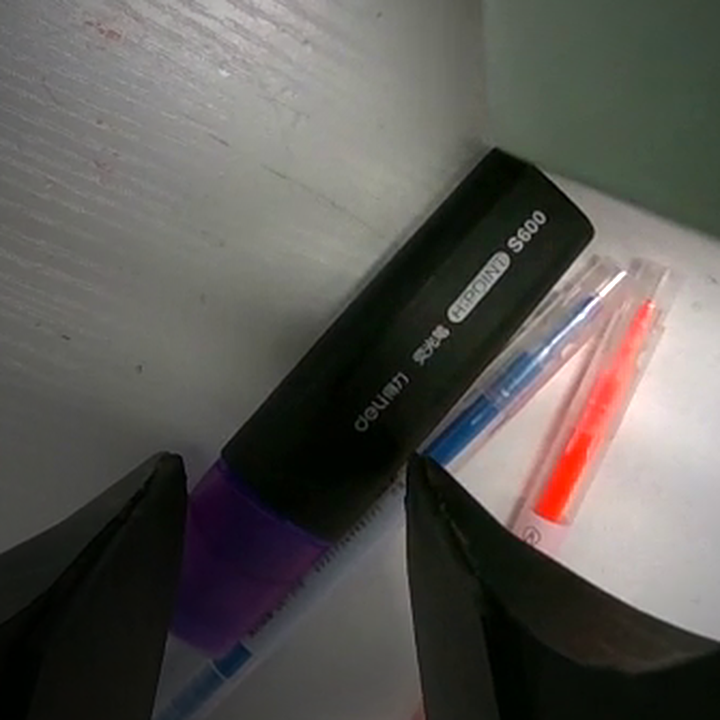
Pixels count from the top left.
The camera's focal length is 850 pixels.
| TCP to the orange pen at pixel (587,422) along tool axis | 1.6 centimetres |
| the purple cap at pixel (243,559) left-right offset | left: 0.9 centimetres |
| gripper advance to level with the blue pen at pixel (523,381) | 1.9 centimetres |
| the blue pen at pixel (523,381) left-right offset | right: 4.3 centimetres |
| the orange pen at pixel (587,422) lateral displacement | right: 5.6 centimetres |
